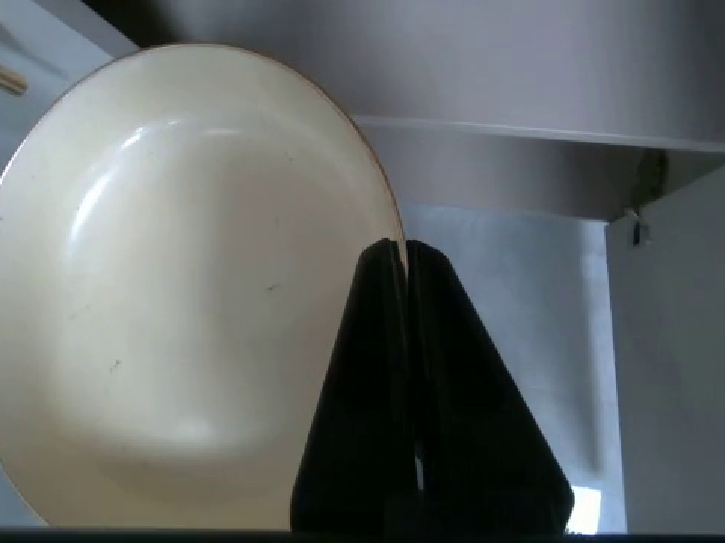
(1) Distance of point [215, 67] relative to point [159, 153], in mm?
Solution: About 42 mm, straight-line.
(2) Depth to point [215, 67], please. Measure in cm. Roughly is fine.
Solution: 15 cm, roughly.
